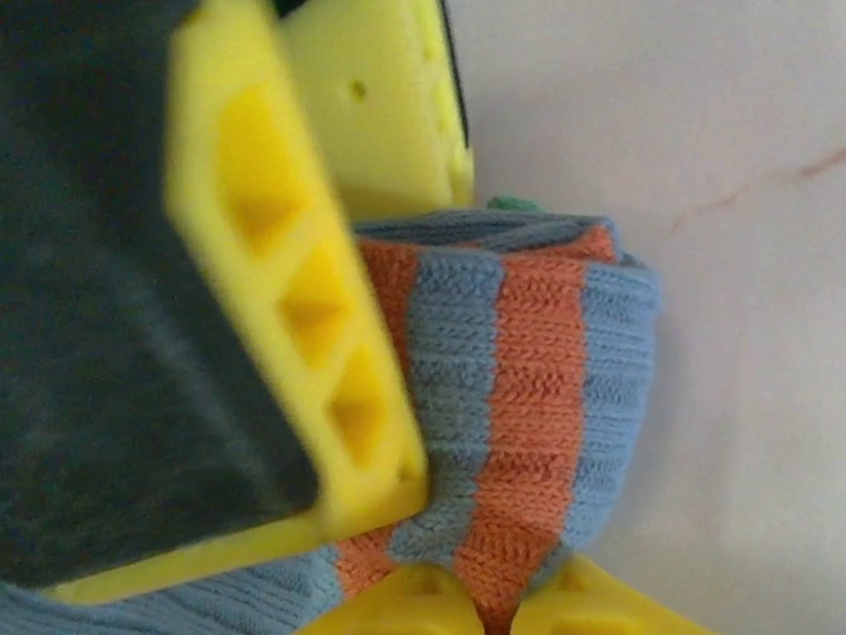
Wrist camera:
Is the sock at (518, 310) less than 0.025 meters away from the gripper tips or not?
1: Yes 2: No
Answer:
2
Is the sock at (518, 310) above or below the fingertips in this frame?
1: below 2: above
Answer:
2
